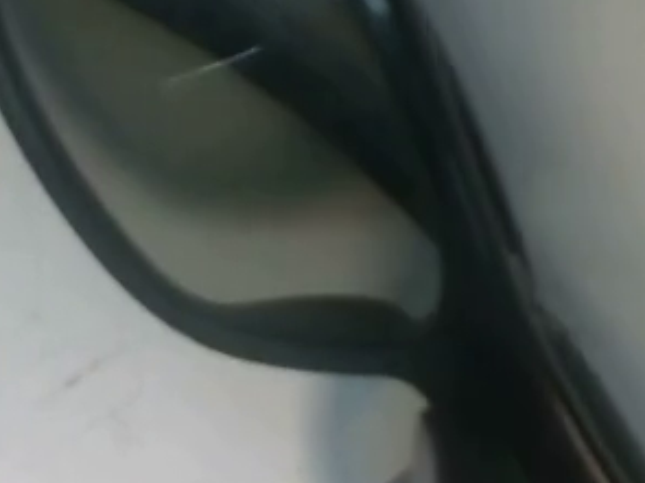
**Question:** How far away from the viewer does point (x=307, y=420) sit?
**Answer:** 16 cm.

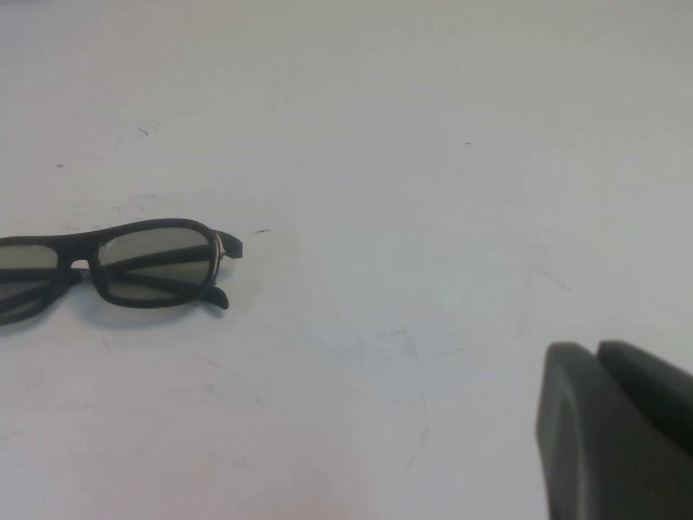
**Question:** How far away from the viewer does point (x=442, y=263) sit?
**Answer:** 33 cm.

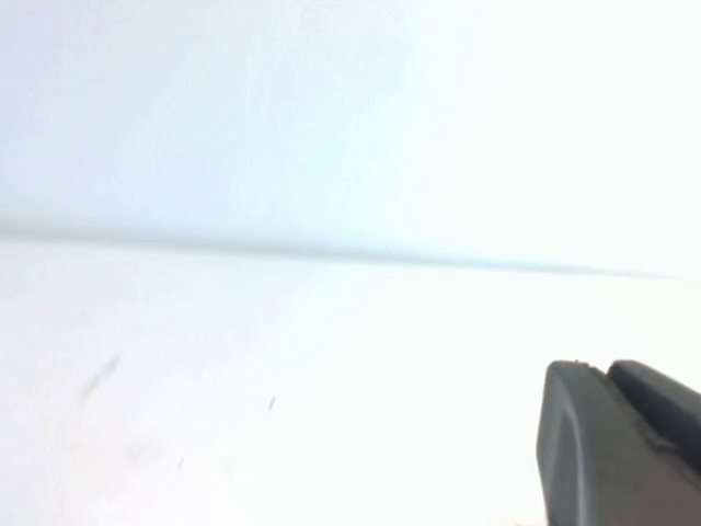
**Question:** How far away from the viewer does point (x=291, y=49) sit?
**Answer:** 64 cm.

